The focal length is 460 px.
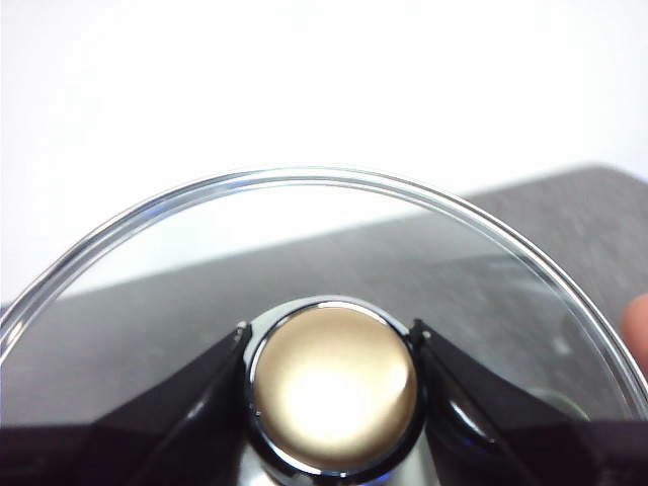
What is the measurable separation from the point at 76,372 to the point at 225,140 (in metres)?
0.39

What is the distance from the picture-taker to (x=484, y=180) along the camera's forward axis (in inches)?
38.91

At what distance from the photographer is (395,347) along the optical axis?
0.334 feet

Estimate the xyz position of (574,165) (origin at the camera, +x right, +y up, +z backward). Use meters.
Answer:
(0.564, 0.182, -1.074)

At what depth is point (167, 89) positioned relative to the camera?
25.39 inches

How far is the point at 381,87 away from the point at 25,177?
548 mm

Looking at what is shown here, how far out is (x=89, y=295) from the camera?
2.437ft

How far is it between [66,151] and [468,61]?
2.168ft

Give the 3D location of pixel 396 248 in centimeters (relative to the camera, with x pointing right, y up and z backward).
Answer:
(11.8, -0.9, -83.3)

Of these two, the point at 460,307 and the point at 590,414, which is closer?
the point at 590,414

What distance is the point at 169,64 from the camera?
0.63 meters

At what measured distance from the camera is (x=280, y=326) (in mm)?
104

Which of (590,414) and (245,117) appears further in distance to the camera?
(245,117)

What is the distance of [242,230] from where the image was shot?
0.82 meters

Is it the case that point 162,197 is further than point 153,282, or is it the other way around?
point 153,282

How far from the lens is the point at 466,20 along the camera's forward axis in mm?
772

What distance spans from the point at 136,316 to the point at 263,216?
26.6cm

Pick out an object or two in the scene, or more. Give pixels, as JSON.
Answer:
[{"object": "glass lid", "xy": [305, 254]}]
